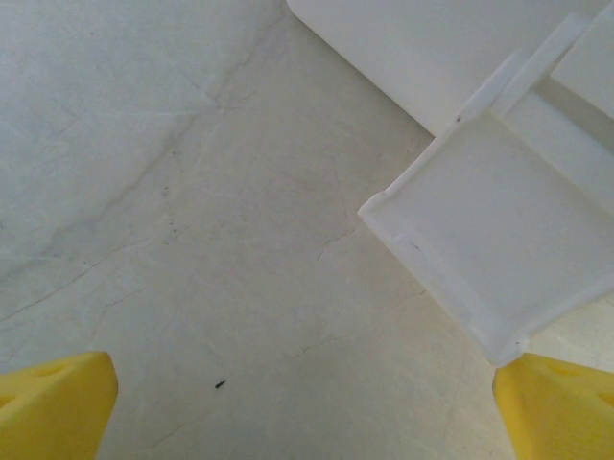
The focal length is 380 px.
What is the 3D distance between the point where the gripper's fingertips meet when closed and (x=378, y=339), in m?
0.026

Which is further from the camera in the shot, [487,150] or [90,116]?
[90,116]

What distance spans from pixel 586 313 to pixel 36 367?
142 millimetres

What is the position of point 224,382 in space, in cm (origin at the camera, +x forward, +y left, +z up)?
(10.5, 2.2, -4.3)

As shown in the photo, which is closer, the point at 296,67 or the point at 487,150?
the point at 487,150

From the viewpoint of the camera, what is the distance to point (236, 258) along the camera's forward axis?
0.118 m

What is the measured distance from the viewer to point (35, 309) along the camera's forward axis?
4.52 inches

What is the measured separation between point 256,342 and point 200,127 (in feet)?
0.255

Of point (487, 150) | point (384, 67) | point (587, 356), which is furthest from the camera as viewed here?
point (384, 67)

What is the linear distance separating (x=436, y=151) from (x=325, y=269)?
49 millimetres

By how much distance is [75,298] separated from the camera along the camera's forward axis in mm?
115

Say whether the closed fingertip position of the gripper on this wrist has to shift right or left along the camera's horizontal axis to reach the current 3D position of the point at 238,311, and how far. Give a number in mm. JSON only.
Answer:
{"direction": "left", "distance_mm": 20}

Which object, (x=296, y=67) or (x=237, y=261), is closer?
(x=237, y=261)

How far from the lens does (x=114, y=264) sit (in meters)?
0.119

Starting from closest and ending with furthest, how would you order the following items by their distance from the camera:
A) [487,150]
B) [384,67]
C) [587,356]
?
[487,150], [587,356], [384,67]

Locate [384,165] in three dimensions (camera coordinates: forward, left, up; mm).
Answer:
(126, -28, 22)

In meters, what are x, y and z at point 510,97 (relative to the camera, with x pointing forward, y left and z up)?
(0.073, -0.041, 0.026)

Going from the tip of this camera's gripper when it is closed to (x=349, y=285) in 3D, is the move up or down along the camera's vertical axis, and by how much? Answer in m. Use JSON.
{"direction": "up", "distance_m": 0.019}

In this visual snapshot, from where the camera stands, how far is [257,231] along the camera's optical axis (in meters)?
0.120

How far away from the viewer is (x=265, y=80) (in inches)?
5.55

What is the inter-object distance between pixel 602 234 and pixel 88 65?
0.173m

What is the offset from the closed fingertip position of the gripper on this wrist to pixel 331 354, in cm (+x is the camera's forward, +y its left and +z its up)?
(1.4, -0.8, 0.0)

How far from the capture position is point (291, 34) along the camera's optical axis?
0.486 ft

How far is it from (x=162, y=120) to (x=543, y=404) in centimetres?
14.0

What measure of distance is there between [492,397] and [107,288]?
0.116 m

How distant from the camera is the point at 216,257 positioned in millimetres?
118

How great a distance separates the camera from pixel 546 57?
2.66 inches
